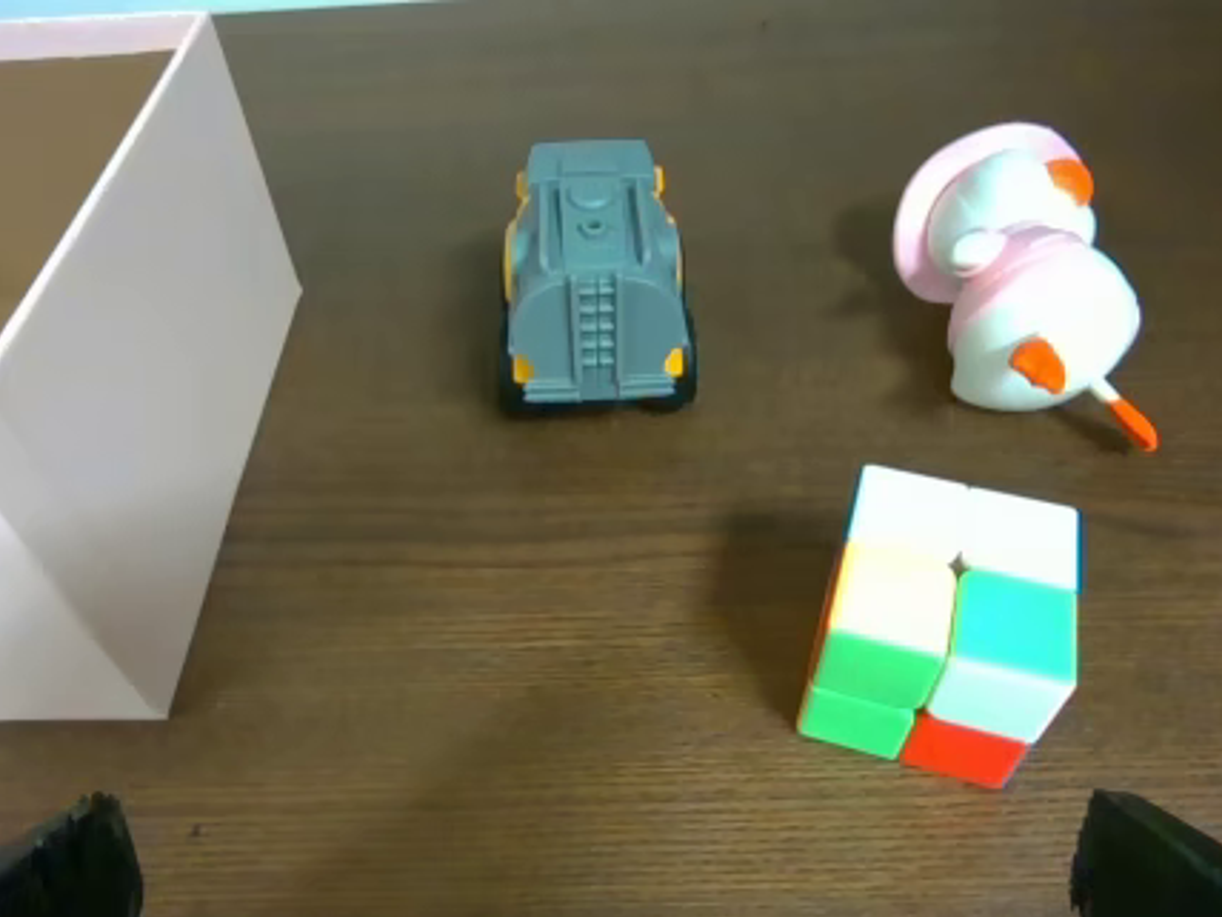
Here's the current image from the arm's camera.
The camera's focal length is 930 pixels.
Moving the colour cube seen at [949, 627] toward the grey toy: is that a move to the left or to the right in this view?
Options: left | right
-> left
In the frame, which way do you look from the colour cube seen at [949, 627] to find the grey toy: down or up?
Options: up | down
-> up
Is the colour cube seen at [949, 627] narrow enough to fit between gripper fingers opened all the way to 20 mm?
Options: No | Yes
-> No
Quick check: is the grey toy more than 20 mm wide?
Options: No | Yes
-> Yes
